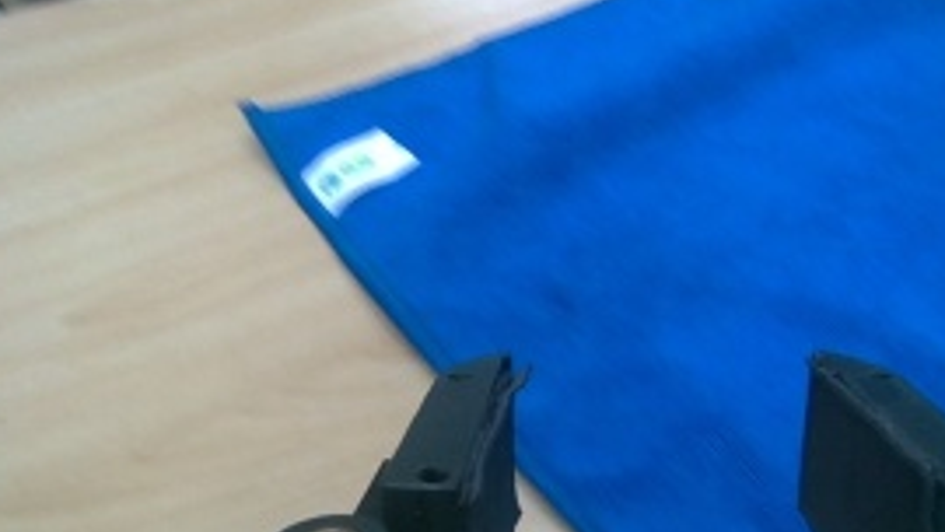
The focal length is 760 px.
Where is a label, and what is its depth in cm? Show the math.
Pixel: (365, 159)
Edge pixels: (312, 194), (393, 145)
Size in the image = sqrt((393 - 312)^2 + (194 - 145)^2) = 95 px
Actual size ≈ 3.3 cm
Distance from the camera = focal length * actual size / size in the image = 760 * 3.3 / 95 = 26.4 cm
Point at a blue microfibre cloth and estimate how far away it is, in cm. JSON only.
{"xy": [813, 152], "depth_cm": 25.9}
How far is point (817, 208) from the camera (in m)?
0.244
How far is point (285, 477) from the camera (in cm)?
19.0
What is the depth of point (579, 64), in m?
0.288
